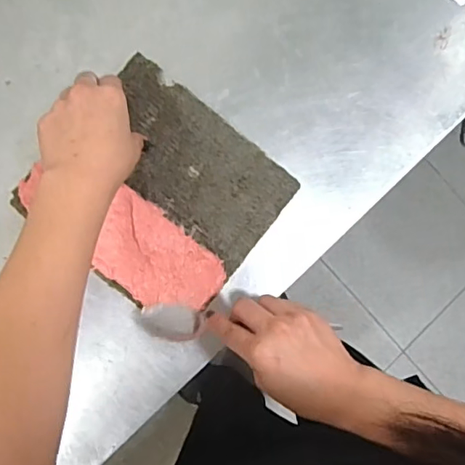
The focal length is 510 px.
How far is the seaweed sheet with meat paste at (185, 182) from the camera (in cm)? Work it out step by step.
Opposite edges: (119, 73), (284, 208)
True span ≈ 19.3 cm
Apparent span = sqrt((284 - 119)^2 + (208 - 73)^2) = 213 px
Distance from the camera = focal length * true span / apparent span = 510 * 19.3 / 213 = 46.2 cm
